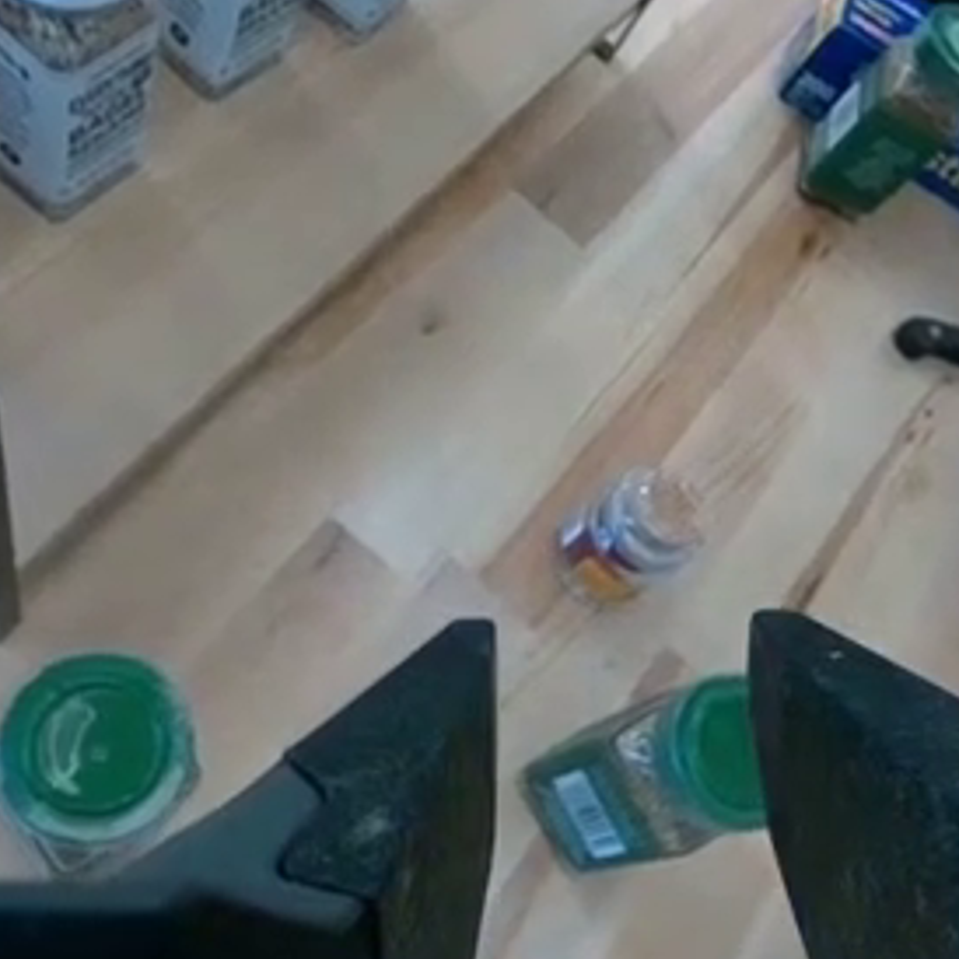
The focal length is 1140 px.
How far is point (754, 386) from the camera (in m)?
0.52
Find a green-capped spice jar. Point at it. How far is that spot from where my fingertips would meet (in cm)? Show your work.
Where the fingertips would meet: pixel (612, 666), depth: about 11.0 cm
Green-capped spice jar: pixel (645, 785), depth: about 33.5 cm
Forward = object depth - fingertip depth = 33.5 - 11.0 = 22.5 cm
Right of the fingertips: about 3.1 cm
Down from the fingertips: about 7.5 cm
Straight-line distance = sqrt(forward^2 + right^2 + down^2) = sqrt(22.5^2 + 3.1^2 + 7.5^2) = 23.9 cm
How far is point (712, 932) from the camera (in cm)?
41.5
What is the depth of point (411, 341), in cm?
46.5
